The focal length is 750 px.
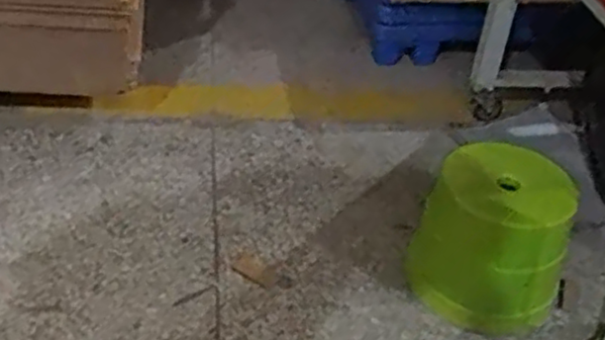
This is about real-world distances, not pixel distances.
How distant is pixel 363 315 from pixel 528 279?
1.081 ft

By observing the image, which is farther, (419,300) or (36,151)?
(36,151)

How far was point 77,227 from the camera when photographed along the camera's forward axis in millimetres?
1609

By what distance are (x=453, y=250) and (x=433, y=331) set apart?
6.54 inches

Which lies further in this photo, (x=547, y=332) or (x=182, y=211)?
(x=182, y=211)

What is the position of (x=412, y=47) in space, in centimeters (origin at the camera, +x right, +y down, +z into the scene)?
(34.5, -38.4, 235.9)

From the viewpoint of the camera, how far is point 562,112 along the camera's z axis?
6.756 feet

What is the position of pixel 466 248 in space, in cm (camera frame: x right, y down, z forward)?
(31.9, 15.3, 145.8)

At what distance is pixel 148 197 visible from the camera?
1723 mm

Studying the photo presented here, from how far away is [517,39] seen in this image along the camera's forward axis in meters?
2.369

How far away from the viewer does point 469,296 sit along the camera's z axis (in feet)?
4.859

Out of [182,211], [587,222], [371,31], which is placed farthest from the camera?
[371,31]

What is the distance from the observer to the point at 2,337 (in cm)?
133.9

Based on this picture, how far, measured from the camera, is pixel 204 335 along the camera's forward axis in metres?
1.399

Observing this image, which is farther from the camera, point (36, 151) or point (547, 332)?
point (36, 151)

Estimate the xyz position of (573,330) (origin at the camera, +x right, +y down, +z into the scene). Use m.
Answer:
(0.531, 0.315, 1.473)

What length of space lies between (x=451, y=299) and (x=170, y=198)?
668mm

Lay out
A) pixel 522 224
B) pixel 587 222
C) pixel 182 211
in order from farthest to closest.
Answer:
1. pixel 587 222
2. pixel 182 211
3. pixel 522 224

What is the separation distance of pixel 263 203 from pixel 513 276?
609 millimetres

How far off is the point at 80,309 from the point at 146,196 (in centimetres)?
37.5

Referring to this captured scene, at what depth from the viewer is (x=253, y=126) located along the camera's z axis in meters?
2.000

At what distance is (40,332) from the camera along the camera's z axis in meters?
1.364

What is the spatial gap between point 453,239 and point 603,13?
1.738ft
